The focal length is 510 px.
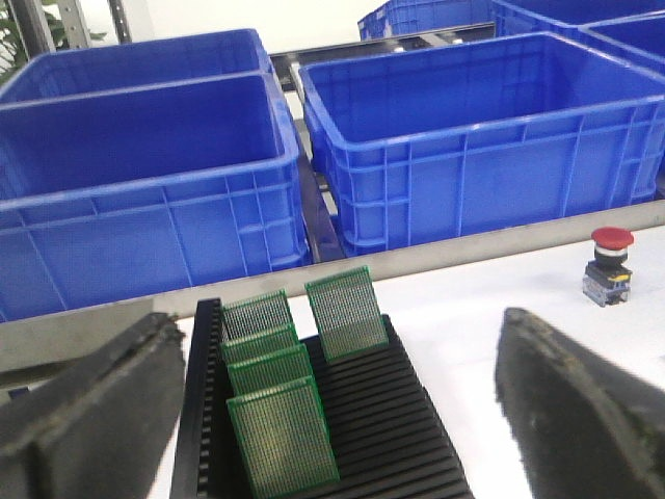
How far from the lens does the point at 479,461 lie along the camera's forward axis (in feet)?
1.293

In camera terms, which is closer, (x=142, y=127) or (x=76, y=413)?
(x=76, y=413)

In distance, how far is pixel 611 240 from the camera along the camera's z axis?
0.516 m

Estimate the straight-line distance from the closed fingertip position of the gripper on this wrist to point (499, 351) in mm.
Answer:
37

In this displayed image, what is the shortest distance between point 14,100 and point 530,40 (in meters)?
0.821

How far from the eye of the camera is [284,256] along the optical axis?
1.962 feet

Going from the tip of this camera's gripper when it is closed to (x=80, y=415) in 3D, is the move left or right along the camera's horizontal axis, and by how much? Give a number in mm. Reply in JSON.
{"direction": "left", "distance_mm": 34}

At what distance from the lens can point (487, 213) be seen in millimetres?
626

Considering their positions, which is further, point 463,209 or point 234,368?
point 463,209

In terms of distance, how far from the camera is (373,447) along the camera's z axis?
37.3 centimetres

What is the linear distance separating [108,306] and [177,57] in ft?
2.010

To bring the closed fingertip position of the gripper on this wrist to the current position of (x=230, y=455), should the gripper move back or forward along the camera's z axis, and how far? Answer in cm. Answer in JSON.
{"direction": "forward", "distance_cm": 22.6}

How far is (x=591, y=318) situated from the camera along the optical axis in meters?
0.527

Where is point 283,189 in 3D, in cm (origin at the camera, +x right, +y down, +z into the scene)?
(-5.3, -4.1, 54.7)

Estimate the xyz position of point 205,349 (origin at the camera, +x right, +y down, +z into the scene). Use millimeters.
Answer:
(-98, 93, 393)

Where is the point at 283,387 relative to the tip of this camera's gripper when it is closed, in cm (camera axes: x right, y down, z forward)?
(-3.3, 7.4, 23.0)

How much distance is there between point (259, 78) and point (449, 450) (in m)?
0.592

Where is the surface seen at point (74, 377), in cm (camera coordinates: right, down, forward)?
(-4.1, 2.4, 8.3)

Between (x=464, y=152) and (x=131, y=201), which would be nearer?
(x=131, y=201)

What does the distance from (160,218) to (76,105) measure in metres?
0.326

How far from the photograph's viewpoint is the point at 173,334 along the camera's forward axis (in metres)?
0.104

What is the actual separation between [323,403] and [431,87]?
59.1 cm

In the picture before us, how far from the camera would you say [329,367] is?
17.87 inches

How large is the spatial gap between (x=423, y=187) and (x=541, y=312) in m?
0.183

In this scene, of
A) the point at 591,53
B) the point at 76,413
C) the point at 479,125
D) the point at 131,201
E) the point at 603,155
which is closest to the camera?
the point at 76,413

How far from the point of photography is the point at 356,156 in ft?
1.783

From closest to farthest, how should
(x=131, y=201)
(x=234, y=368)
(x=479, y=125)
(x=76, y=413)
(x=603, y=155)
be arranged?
(x=76, y=413)
(x=234, y=368)
(x=131, y=201)
(x=479, y=125)
(x=603, y=155)
